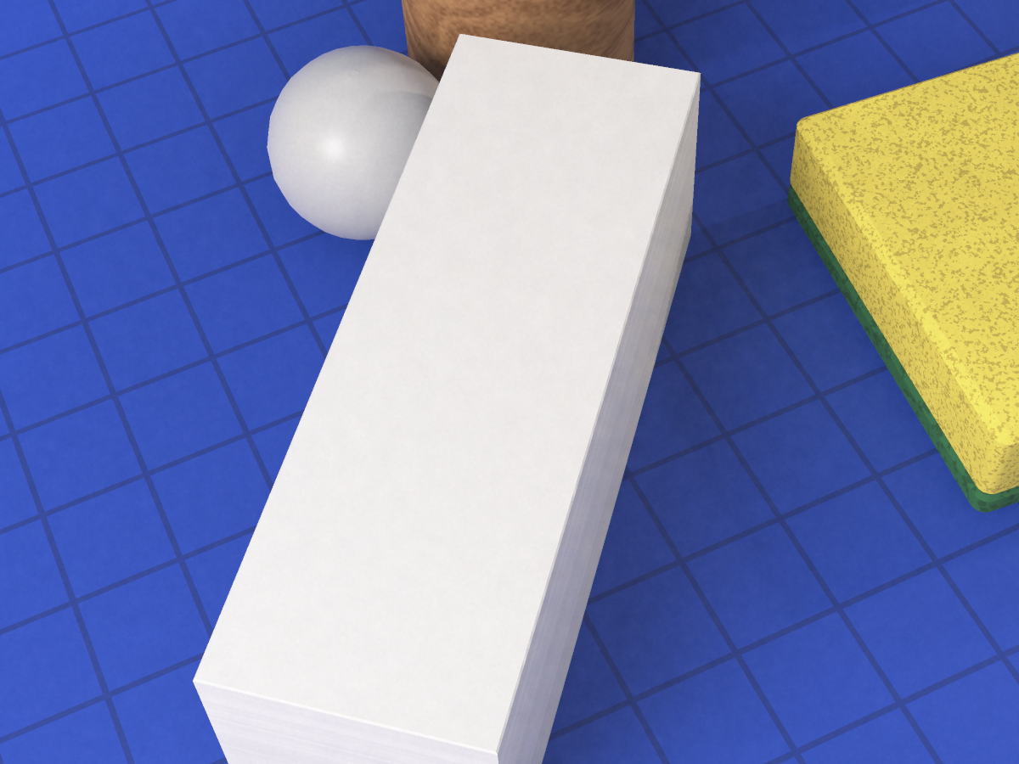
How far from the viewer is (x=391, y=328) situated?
1.064ft

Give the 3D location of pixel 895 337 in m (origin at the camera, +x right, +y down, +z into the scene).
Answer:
(0.080, -0.009, 0.367)

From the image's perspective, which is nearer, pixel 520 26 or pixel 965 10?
pixel 520 26

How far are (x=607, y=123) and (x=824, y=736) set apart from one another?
0.126m

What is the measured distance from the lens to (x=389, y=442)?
310mm

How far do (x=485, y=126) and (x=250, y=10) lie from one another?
12.3 cm

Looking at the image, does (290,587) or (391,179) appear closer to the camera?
(290,587)

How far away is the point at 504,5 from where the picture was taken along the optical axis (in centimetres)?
38.1

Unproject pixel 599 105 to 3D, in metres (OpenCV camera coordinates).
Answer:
(0.018, -0.055, 0.354)

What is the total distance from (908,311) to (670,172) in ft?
0.188

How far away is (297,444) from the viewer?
1.018 feet

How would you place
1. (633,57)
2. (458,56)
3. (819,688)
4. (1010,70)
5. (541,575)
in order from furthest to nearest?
1. (633,57)
2. (1010,70)
3. (458,56)
4. (819,688)
5. (541,575)

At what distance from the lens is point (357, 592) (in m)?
0.293

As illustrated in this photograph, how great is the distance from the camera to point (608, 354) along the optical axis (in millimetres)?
319

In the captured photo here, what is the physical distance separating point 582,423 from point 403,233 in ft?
0.182

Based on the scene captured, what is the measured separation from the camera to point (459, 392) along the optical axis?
31.5 cm

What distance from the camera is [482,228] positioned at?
0.337 metres
